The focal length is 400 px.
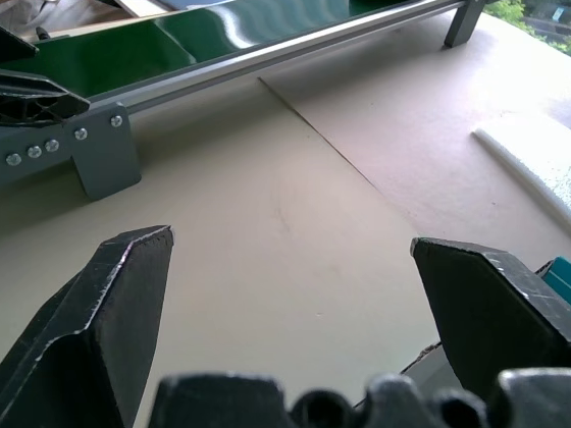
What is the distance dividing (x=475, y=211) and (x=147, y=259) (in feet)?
0.992

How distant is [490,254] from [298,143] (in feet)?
0.961

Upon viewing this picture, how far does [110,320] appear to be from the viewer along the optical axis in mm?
61

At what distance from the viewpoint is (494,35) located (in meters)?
0.571

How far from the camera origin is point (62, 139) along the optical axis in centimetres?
23.6

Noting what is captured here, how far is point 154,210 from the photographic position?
289 mm

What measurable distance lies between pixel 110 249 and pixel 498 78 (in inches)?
20.63

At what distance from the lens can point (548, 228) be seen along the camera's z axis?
0.318 metres

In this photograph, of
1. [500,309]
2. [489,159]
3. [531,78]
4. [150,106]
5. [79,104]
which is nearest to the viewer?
[500,309]

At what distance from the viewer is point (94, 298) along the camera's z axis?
0.062 meters

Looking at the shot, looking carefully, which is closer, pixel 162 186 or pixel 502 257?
pixel 502 257

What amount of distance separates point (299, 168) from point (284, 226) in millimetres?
67

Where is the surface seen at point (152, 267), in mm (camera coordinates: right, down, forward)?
(-29, 12, 85)

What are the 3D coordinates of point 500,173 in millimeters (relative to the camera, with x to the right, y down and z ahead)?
(188, -35, 361)

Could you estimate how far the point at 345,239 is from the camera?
0.289m

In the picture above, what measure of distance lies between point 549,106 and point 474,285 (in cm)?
46.5

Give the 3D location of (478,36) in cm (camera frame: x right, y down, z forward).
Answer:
(26.2, -24.2, 56.2)

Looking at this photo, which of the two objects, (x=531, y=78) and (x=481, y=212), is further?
(x=531, y=78)

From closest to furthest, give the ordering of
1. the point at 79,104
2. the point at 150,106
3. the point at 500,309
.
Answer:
the point at 500,309
the point at 79,104
the point at 150,106

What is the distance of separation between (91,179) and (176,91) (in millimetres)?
87

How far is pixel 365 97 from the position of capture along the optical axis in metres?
0.424

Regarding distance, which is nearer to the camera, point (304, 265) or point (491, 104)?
point (304, 265)

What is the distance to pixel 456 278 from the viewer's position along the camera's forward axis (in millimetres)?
85
